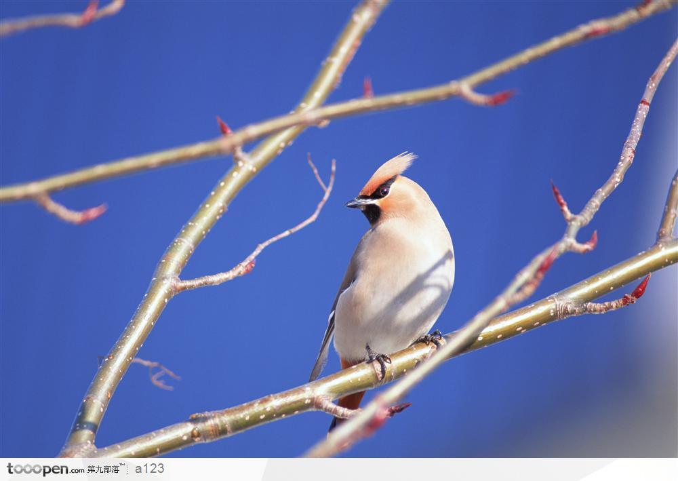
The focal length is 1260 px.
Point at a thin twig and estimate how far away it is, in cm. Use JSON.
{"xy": [262, 245], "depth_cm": 76.3}
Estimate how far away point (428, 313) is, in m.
0.960
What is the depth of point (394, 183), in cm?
105.5
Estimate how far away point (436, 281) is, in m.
0.964
